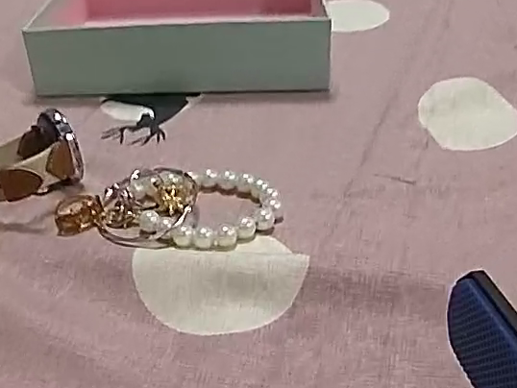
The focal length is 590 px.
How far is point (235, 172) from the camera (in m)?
0.299
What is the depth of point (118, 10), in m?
0.507
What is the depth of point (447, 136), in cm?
30.9
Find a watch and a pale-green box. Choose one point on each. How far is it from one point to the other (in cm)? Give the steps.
Watch: at (41, 160), depth: about 26.8 cm
Pale-green box: at (255, 52), depth: about 36.3 cm
Offset across the image: about 12.2 cm
Depth offset = 36.3 - 26.8 = 9.5 cm
Straight-line distance = sqrt(offset across the image^2 + depth offset^2) = sqrt(12.2^2 + 9.5^2) = 15.5 cm
